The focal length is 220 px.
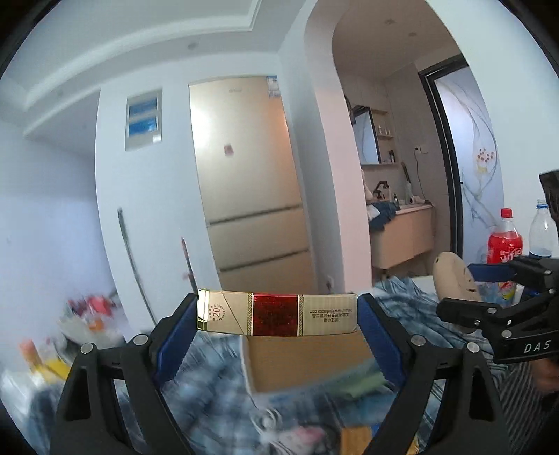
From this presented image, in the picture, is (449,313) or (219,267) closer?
(449,313)

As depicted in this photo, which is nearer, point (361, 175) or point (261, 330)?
point (261, 330)

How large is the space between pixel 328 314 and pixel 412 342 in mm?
48

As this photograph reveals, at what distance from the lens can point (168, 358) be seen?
0.218 feet

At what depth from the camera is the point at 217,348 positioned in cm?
39.4

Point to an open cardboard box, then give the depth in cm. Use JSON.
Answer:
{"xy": [304, 360], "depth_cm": 32.9}

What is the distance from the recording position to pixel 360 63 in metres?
1.499

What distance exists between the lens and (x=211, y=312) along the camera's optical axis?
10.1cm

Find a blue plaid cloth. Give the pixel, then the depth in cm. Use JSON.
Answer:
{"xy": [217, 377], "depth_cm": 29.6}

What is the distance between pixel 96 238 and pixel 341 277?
3.522 m

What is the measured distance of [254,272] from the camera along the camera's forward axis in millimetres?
1125

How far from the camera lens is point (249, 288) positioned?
1128 mm

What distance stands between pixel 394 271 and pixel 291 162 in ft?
5.421

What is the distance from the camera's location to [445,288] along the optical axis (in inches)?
4.93

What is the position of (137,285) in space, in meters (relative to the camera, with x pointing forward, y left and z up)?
(1.397, 1.116, -0.385)

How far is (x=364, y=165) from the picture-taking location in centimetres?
179.0

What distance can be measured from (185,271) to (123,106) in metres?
1.504

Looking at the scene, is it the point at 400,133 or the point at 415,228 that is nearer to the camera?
the point at 415,228

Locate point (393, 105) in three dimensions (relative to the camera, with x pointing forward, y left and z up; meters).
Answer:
(1.801, -1.263, 1.446)
